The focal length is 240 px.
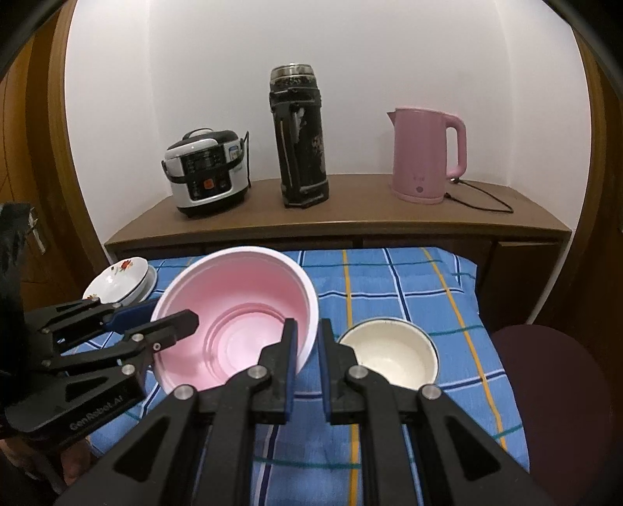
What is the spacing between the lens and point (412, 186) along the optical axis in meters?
0.496

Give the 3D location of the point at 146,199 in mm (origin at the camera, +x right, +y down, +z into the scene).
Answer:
(-588, -249, 722)

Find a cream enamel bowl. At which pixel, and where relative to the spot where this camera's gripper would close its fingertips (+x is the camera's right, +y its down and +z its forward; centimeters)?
(391, 357), offset (9.6, 6.4, 11.0)

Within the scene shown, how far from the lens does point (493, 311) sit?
517mm

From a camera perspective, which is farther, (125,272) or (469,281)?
(125,272)

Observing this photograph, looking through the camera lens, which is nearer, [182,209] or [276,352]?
[276,352]

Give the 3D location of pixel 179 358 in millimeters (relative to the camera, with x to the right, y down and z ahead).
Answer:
(-87, 64, 141)

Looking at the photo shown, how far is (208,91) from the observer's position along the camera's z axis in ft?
2.049

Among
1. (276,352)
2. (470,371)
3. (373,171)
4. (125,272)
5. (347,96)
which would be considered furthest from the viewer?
(373,171)

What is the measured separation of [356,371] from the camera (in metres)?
0.077

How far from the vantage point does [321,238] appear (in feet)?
1.559

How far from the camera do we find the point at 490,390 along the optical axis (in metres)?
0.181

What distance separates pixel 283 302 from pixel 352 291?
20.1 cm

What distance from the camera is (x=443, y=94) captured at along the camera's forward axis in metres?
0.554

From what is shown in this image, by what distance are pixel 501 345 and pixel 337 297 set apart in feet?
1.290

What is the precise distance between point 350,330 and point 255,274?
0.394ft

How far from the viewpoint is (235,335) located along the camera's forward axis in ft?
0.574

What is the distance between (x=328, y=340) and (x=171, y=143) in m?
0.974
